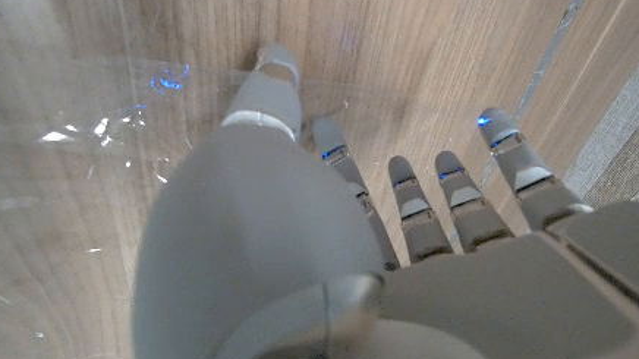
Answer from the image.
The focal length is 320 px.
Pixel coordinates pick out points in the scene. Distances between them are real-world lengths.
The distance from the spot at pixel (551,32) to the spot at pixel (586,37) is 70 millimetres.
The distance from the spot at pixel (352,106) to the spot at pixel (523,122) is 242 millimetres.
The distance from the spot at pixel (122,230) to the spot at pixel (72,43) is 87 millimetres.
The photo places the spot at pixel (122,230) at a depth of 172 millimetres.
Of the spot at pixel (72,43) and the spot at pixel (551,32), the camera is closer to the spot at pixel (72,43).
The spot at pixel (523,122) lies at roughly 340 millimetres from the camera.
